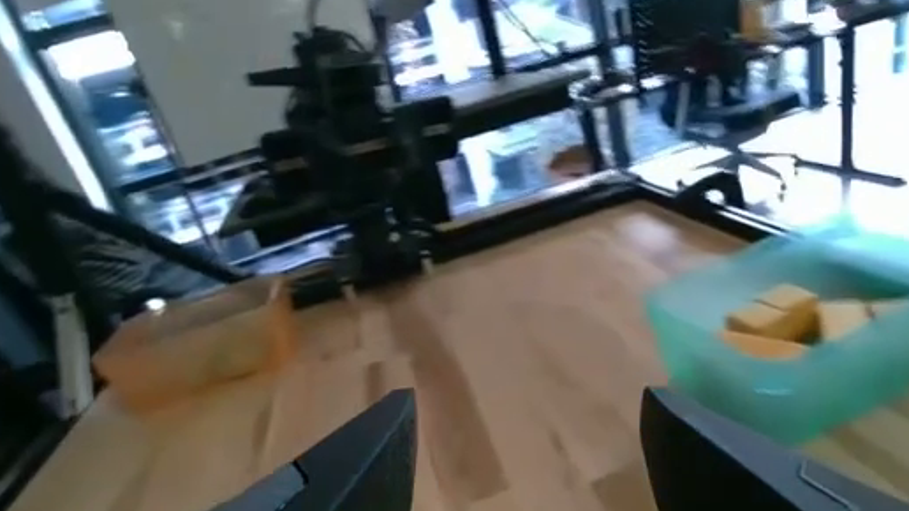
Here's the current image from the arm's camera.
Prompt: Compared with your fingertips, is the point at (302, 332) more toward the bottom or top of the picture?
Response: Top.

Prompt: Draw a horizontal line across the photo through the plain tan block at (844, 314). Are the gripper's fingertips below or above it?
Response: Below.

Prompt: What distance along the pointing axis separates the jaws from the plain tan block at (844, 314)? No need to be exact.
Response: Approx. 0.27 metres.

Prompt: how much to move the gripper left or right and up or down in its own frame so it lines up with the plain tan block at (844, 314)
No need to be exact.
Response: 0.24 metres to the right, 0.08 metres down.

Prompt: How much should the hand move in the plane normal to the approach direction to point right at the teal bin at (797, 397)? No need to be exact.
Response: 0.16 metres to the right, 0.09 metres down.

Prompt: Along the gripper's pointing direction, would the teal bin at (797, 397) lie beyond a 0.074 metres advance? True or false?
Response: True.

